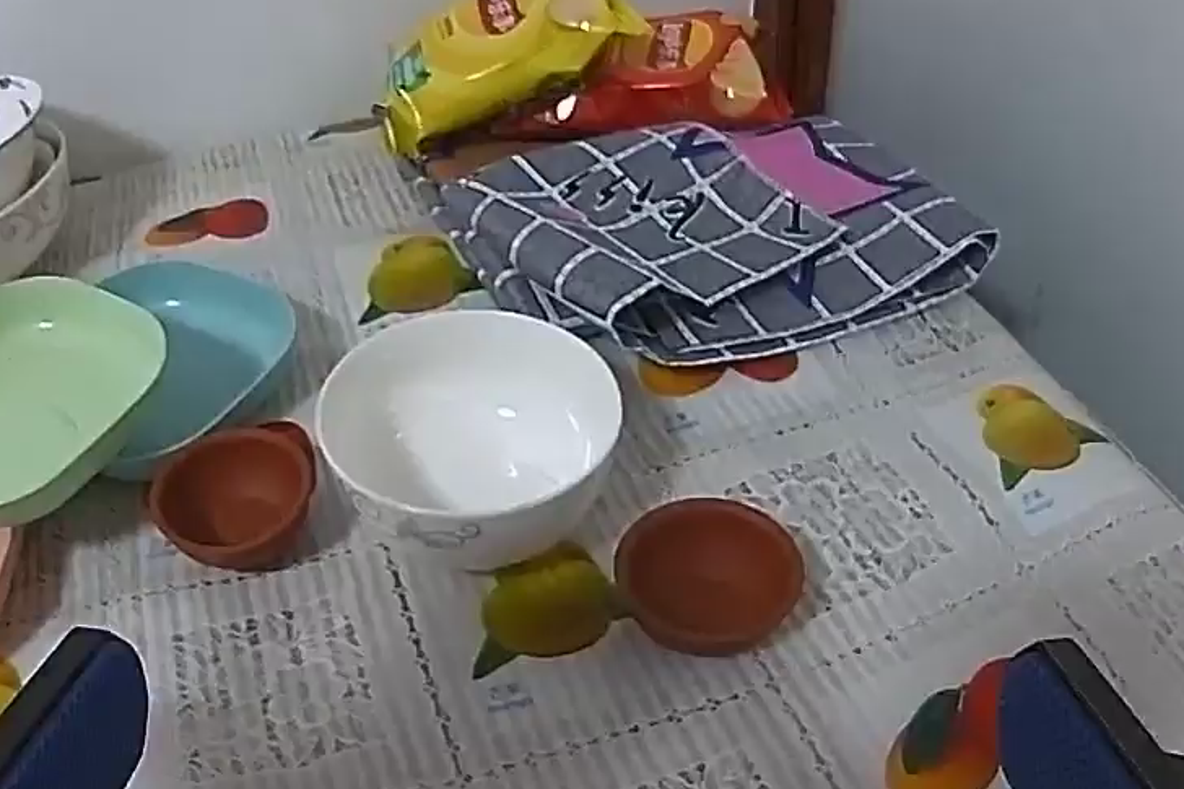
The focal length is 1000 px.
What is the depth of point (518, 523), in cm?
36.0
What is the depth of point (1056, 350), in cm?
65.8
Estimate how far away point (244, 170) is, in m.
0.68
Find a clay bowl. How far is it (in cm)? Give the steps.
Pixel: (711, 578)
Edges: (613, 576), (804, 576)
Span in pixels = 804 - 613 = 191 px
Physical span: about 7.3 cm
Depth = focal length * physical span / span in pixels = 1000 * 7.3 / 191 = 38.2 cm
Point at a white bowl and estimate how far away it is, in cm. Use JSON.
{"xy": [467, 430], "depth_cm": 45.2}
